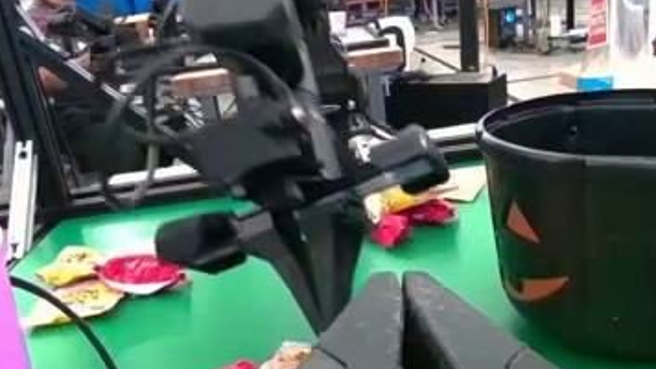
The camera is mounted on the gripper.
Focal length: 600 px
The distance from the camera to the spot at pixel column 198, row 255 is 37.9 cm.
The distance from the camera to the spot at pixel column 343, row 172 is 36.7 cm.
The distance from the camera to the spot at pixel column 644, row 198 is 29.2 cm.
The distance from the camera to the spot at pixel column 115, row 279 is 53.3 cm.
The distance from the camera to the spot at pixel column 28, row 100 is 72.5 cm.
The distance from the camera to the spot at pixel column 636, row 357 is 34.0 cm.
